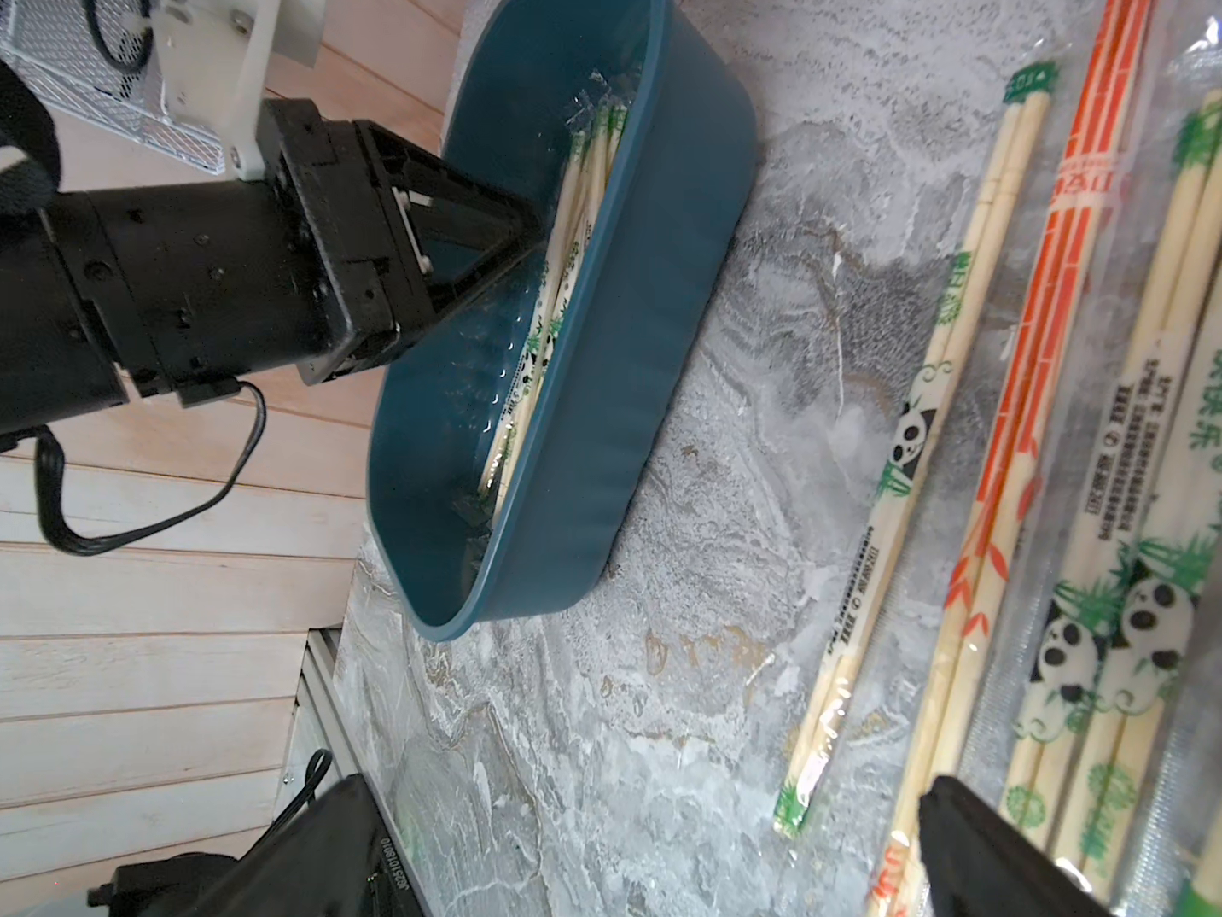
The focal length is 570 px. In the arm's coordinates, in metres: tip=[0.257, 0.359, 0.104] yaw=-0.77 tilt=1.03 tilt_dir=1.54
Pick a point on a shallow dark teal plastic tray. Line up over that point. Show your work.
Shallow dark teal plastic tray: pixel (566, 29)
Going straight down, the gripper lands at: (904, 743)
Offset right in the picture ≈ -0.101 m
Offset up in the picture ≈ 0.267 m
Picture right, in the arm's axes = (cos(yaw), sin(yaw)) = (cos(-0.77), sin(-0.77)) = (0.718, -0.696)
Picture up, in the arm's axes = (-sin(yaw), cos(yaw)) = (0.696, 0.718)
Move = offset right × picture right + offset up × picture up = -0.101 × (0.718, -0.696) + 0.267 × (0.696, 0.718) = (0.113, 0.262) m
Goal = tip + move = (0.257, 0.359) + (0.113, 0.262) = (0.370, 0.621) m
Length of the move = √(0.113² + 0.262²) = 0.285 m
Lined up to begin with (within 0.02 m)? 0.285 ≥ 0.02, so no
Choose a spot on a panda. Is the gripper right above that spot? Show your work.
Panda: pixel (1157, 612)
Going straight down, the gripper lands at: (904, 743)
Offset right in the picture ≈ 0.057 m
Offset up in the picture ≈ 0.032 m
Picture right, in the arm's axes = (cos(yaw), sin(yaw)) = (cos(-0.77), sin(-0.77)) = (0.718, -0.696)
Picture up, in the arm's axes = (-sin(yaw), cos(yaw)) = (0.696, 0.718)
Move = offset right × picture right + offset up × picture up = 0.057 × (0.718, -0.696) + 0.032 × (0.696, 0.718) = (0.063, -0.017) m
Goal = tip + move = (0.257, 0.359) + (0.063, -0.017) = (0.320, 0.342) m
Length of the move = √(0.063² + (-0.017)²) = 0.065 m
Lined up (within 0.02 m)? 0.065 ≥ 0.02, so no
